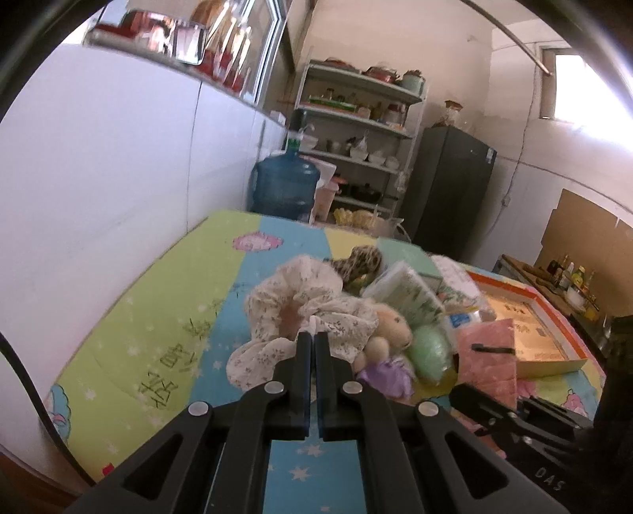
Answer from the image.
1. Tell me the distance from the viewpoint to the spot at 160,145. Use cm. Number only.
23.1
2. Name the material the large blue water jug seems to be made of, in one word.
Plastic
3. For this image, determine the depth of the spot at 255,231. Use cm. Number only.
41.1
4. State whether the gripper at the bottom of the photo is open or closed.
The gripper looks closed, with its two black fingers close together.
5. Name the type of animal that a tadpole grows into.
A frog or toad
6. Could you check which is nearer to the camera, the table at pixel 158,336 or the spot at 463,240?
table at pixel 158,336
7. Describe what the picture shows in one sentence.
A black gripper reaches over a colorful covered table holding a lacy scrunchie, a soft toy and other small items, with shelves of kitchenware and a dark fridge in the background.
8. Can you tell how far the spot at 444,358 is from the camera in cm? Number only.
18.3
